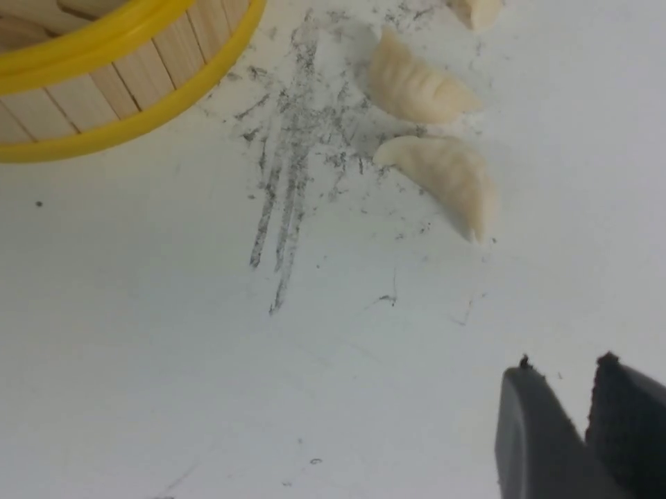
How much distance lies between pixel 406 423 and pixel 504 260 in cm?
8.1

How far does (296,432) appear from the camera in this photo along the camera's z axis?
0.25 meters

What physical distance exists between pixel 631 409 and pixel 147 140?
0.816 feet

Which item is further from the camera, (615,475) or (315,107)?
(315,107)

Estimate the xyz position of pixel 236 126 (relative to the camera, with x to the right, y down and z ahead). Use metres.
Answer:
(-0.046, -0.059, 0.299)

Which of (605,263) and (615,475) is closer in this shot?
(615,475)

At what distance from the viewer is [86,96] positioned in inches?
10.30

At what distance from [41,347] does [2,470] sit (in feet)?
0.17

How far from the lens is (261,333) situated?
266 mm

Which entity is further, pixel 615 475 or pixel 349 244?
pixel 349 244

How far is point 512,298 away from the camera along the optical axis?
0.27 meters

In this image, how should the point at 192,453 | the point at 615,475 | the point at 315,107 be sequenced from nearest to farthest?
the point at 615,475
the point at 192,453
the point at 315,107

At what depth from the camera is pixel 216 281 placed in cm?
27.4

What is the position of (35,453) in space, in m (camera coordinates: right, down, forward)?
(-0.122, 0.083, 0.252)

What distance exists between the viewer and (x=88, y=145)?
0.956 ft

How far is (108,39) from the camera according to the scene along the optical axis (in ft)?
0.79

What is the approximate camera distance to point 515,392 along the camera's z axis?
107 millimetres

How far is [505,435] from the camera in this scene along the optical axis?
111 millimetres

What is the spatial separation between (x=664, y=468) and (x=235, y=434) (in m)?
0.18

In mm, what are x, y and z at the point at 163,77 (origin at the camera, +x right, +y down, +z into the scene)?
(-75, -76, 276)

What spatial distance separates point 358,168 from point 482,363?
0.334 feet

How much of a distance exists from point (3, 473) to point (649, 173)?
11.84 inches

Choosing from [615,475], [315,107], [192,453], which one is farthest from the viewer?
[315,107]
